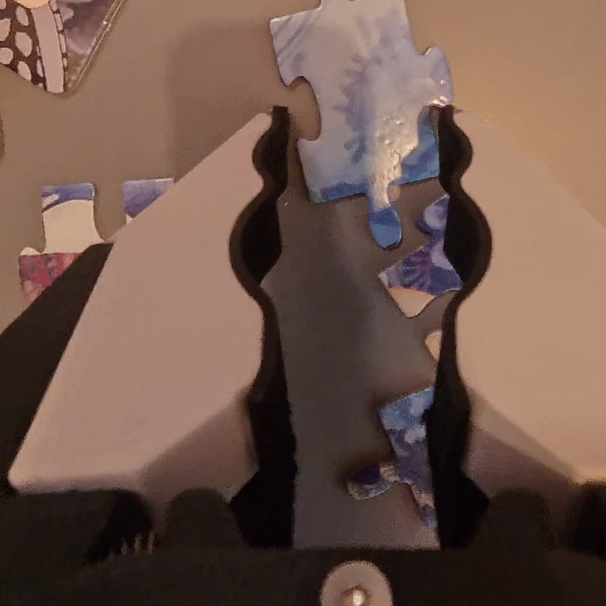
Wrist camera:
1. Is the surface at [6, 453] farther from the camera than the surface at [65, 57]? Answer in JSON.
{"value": false}
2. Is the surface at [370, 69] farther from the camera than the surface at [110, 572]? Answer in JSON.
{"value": true}
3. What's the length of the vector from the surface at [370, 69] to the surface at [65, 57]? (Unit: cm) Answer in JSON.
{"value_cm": 7.6}
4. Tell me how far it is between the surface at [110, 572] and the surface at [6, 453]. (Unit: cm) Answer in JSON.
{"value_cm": 2.1}
